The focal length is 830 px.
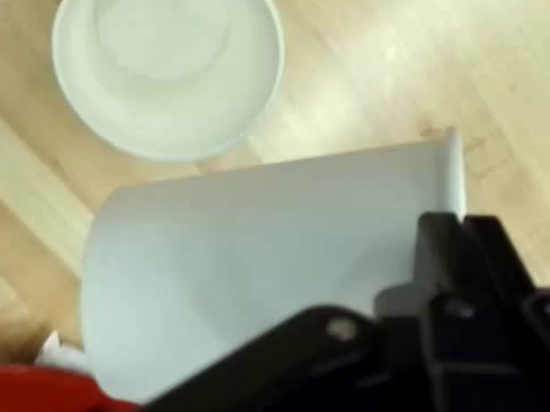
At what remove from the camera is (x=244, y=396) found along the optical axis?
10.4 cm

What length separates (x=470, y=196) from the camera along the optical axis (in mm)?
420

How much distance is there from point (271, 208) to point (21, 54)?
0.744ft

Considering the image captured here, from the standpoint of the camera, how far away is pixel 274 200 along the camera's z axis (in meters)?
0.176

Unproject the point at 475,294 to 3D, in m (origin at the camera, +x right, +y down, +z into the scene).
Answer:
(0.032, 0.014, 0.131)

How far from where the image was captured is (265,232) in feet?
0.561

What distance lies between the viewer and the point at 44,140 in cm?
37.8

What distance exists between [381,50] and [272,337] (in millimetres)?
288

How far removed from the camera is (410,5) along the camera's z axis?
379 millimetres

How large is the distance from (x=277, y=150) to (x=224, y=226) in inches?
8.77

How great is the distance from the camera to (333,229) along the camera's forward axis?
165mm

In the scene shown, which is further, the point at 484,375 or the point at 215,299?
the point at 215,299

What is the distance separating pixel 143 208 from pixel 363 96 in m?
0.221

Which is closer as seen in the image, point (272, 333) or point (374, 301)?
point (272, 333)

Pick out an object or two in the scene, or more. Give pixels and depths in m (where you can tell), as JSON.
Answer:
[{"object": "standing cup", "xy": [167, 46]}, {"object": "white paper cup", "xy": [249, 261], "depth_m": 0.170}]

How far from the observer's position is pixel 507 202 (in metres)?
0.425

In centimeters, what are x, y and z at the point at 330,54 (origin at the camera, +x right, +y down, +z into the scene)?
(2.6, -7.1, 38.2)
